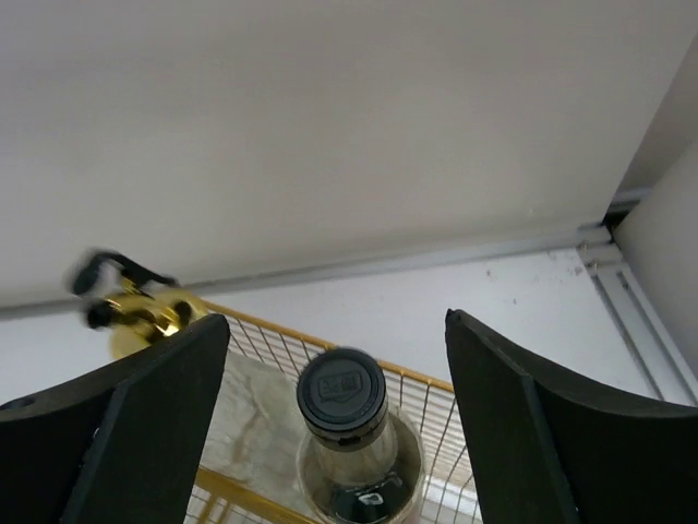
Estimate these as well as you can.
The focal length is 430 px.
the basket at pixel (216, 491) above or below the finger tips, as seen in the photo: Below.
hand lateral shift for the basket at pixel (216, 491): Left by 0.06 m.
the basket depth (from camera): 0.21 m.
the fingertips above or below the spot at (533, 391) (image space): Above.
